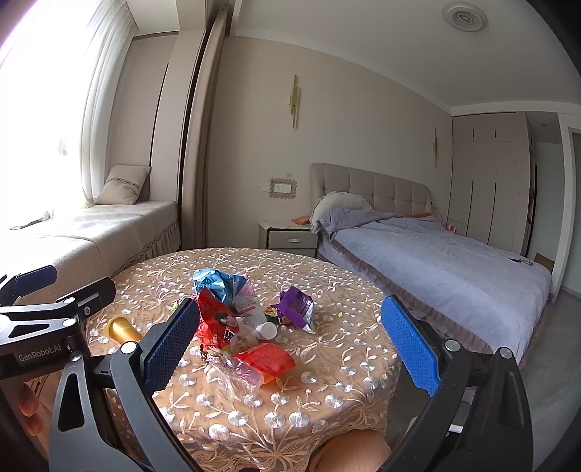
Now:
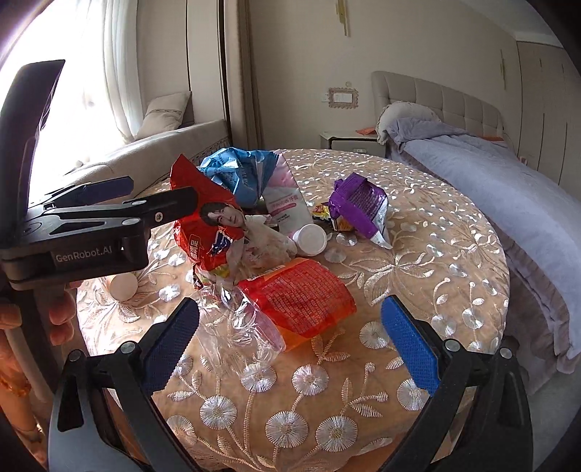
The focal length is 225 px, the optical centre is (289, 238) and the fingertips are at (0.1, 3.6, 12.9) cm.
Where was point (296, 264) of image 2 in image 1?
[262, 345]
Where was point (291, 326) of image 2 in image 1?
[265, 371]
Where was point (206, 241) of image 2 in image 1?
[220, 334]
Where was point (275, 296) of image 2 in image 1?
[255, 359]
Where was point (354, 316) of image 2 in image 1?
[295, 369]
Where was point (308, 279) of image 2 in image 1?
[269, 351]
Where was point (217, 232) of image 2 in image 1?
[225, 329]
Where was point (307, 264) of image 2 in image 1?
[268, 344]
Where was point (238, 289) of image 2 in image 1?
[235, 358]
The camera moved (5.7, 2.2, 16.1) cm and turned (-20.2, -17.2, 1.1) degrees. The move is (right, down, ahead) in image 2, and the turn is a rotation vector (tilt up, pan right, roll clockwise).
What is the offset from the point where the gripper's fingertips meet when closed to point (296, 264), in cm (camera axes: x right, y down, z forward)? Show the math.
Match in image 1: (262, 345)
Lens distortion: too large to triangulate
Estimated depth: about 16.5 cm
Right of the camera = (x - centre x) * depth / focal length = (296 - 289) * 16.5 / 225 = 0.5 cm
Down from the camera = (y - centre y) * depth / focal length = (264 - 238) * 16.5 / 225 = 1.9 cm
From the fingertips = (right, down, depth) - fingertips = (0.5, 1.9, 16.5) - (0.1, 3.6, 12.9) = (0.4, -1.7, 3.6) cm
Between the fingers? no
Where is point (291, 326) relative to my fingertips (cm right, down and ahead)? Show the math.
Match in image 1: (265, 371)
Lens distortion: too large to triangulate
Estimated depth: about 12.5 cm
Right of the camera: about 0.1 cm
Down from the camera: about 5.2 cm
From the fingertips = (right, down, depth) - fingertips = (0.1, 5.2, 12.5) - (0.1, 3.6, 12.9) = (0.0, 1.6, -0.4) cm
Between the fingers? maybe
